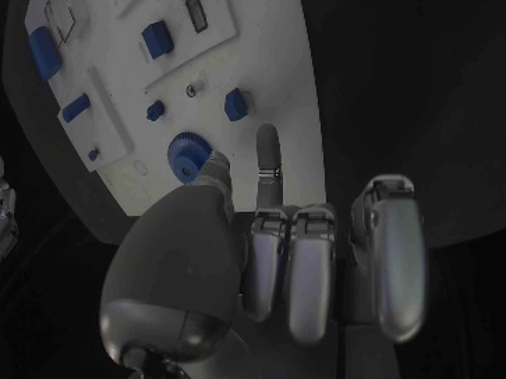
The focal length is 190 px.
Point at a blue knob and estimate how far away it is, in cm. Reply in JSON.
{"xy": [187, 152], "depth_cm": 19.1}
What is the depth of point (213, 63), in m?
0.148
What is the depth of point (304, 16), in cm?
11.4
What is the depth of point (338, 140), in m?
0.159
